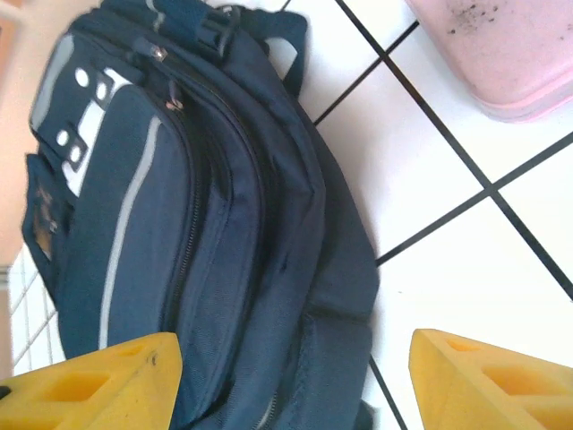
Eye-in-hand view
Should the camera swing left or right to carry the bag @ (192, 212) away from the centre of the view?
Right
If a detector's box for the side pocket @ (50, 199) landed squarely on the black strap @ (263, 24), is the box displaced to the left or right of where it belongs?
Right
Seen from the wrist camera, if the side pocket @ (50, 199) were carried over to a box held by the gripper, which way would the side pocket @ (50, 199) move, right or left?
Right
